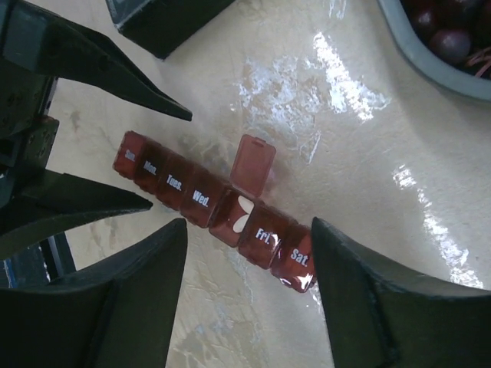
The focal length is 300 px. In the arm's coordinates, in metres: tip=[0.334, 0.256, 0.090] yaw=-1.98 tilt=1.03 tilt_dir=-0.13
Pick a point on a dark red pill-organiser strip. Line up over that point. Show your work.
Dark red pill-organiser strip: at (273, 241)
Spot straight below the gripper: (285, 222)
Gap right in the image: about -0.008 m
Gap up in the image: about -0.013 m
Image right, in the arm's axes = (cos(yaw), sin(yaw)) = (cos(-1.98), sin(-1.98)) = (-0.398, -0.917)
Image up, in the arm's axes = (-sin(yaw), cos(yaw)) = (0.917, -0.398)
Move = gap right * image right + gap up * image up = -0.008 * (-0.398, -0.917) + (-0.013) * (0.917, -0.398) = (-0.009, 0.013) m
Target = tip + move = (0.334, 0.256) + (-0.009, 0.013) = (0.325, 0.269) m
Distance to move = sqrt((-0.009)^2 + 0.013^2) = 0.016 m
Lined up before moving (within 0.02 m)? 0.016 < 0.02, so yes
